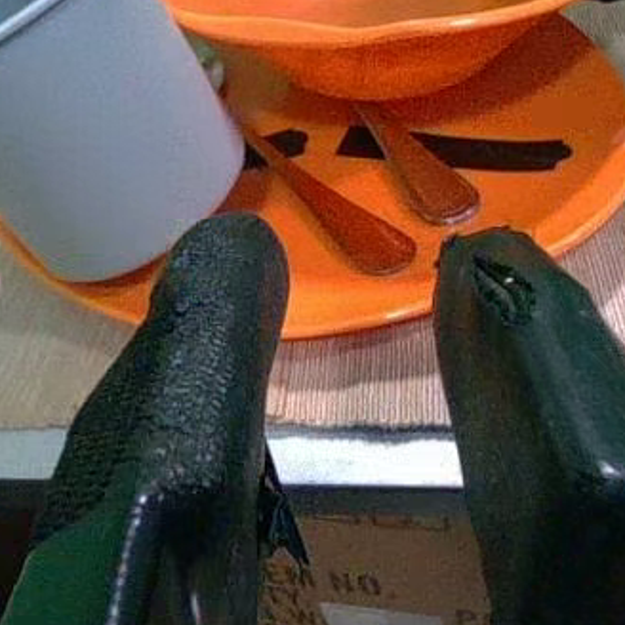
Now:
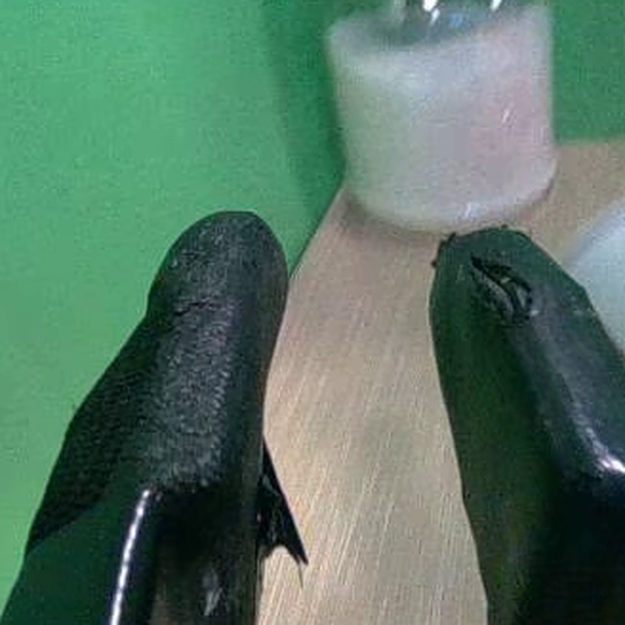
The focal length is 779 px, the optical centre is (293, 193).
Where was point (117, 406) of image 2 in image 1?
on the gripper
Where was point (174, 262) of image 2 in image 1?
on the gripper
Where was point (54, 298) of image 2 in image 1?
out of view
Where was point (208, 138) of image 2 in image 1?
out of view
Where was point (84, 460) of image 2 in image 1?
on the gripper
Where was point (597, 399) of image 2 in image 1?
on the gripper
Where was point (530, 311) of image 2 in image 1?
on the gripper
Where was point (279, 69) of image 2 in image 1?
out of view
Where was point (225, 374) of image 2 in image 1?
on the gripper
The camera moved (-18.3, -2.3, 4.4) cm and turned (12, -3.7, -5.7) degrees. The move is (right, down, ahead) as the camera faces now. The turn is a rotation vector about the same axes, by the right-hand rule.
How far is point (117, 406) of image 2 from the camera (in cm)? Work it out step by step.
In image 1: it moves with the camera, so can't triangulate
Estimated depth ≈ 6.6 cm
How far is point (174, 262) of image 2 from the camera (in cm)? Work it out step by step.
In image 1: it moves with the camera, so can't triangulate
Estimated depth ≈ 8.8 cm
